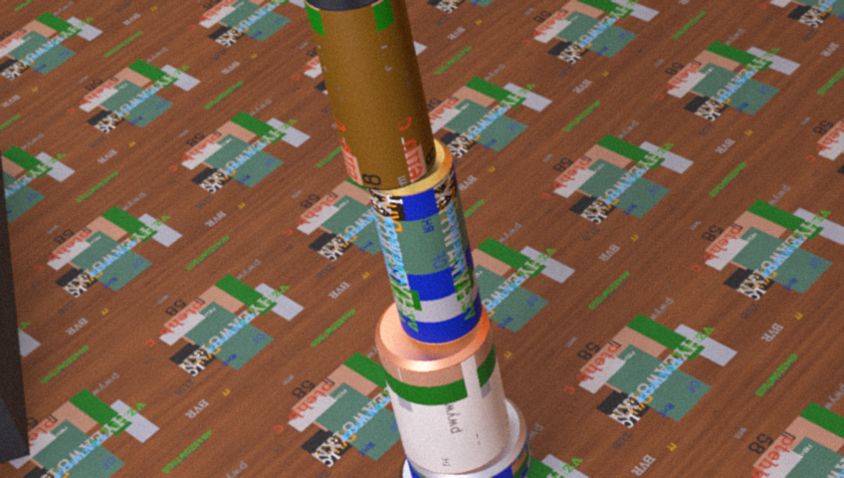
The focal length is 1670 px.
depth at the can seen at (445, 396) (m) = 1.1
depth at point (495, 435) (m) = 1.1
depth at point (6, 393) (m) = 1.3
